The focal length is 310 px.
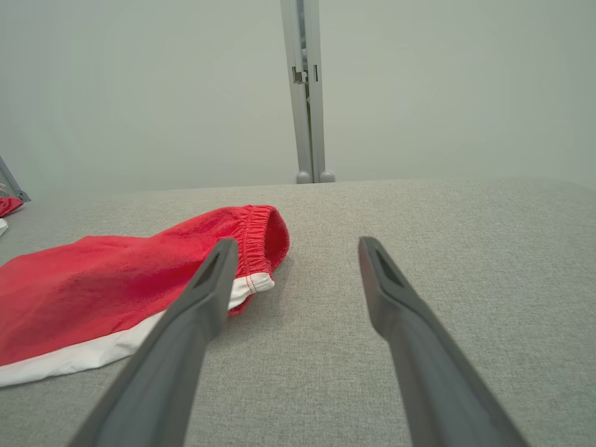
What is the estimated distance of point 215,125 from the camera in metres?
0.812

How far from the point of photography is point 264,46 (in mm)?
695

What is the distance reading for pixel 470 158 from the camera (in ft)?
2.551

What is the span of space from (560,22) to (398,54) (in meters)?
0.314

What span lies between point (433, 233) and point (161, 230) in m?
0.342

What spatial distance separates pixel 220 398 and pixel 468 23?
0.785 meters

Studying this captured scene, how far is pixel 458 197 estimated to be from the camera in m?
0.420

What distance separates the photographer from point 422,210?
0.395 meters

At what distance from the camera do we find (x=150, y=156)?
883 millimetres

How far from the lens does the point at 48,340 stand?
0.830ft

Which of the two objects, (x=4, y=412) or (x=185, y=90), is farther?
(x=185, y=90)

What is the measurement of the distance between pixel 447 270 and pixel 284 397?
0.628ft

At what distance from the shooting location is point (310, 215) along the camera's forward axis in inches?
15.91

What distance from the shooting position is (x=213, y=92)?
764mm

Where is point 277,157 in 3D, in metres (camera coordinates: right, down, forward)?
(-0.057, -0.183, 0.846)

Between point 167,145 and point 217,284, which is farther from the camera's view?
point 167,145

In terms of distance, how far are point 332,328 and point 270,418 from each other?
3.23 inches

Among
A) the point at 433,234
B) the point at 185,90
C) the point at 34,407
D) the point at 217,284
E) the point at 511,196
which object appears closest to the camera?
the point at 217,284

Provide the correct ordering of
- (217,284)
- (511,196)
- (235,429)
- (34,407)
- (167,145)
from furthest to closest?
(167,145) → (511,196) → (34,407) → (235,429) → (217,284)

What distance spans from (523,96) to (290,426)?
81.4 centimetres

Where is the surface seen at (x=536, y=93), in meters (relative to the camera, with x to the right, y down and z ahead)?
(0.527, -0.287, 0.676)

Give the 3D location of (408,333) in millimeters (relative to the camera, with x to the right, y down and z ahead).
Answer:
(26, 26, 73)

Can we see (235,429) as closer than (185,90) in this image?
Yes
